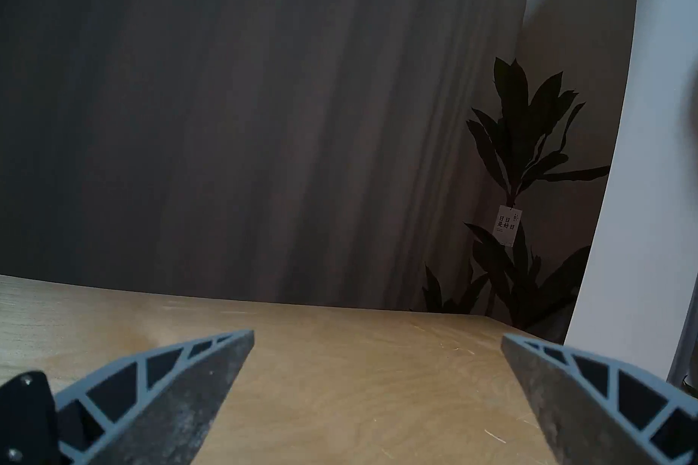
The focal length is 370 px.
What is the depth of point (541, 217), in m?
1.434
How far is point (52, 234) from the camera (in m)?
0.708
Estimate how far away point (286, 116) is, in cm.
98.3
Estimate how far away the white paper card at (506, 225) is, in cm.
122.7
